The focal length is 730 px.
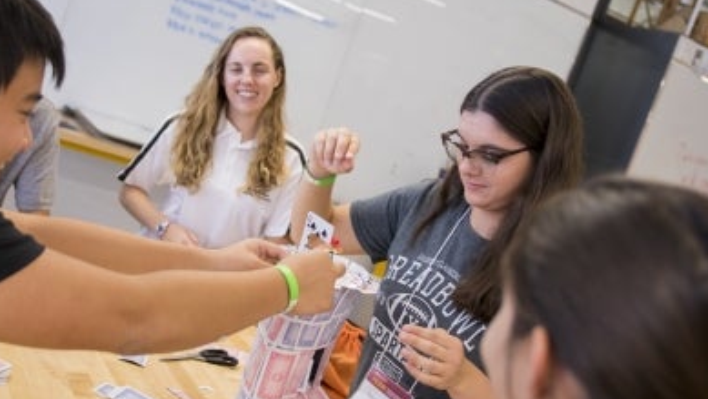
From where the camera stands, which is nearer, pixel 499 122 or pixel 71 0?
pixel 499 122

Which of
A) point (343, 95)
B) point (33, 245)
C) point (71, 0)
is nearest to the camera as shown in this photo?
point (33, 245)

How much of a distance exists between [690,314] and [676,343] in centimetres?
3

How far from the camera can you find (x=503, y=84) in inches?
61.6

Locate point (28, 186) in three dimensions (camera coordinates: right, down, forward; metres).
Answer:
(-0.97, -0.04, 2.13)

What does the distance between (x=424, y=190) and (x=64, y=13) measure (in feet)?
7.79

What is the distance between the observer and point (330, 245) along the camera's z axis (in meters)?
1.40

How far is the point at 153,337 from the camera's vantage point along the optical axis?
103 cm

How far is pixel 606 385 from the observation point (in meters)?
0.65

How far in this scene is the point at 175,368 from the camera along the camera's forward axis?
5.14ft

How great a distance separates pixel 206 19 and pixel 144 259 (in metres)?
2.56

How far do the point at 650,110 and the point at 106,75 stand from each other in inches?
135

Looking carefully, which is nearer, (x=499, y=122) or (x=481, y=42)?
(x=499, y=122)

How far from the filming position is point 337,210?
1.91 metres

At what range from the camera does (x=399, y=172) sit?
176 inches

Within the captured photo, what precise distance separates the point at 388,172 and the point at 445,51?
79 centimetres

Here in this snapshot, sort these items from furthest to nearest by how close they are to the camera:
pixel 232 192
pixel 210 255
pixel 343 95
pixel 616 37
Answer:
pixel 616 37 > pixel 343 95 > pixel 232 192 > pixel 210 255

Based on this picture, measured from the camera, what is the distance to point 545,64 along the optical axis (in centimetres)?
470

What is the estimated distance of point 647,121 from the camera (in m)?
4.92

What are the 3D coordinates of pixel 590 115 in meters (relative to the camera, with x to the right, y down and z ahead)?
(1.62, -0.58, 5.16)

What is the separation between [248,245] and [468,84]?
3.25 meters

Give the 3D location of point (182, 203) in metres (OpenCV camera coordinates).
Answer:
(-0.61, 0.01, 2.55)
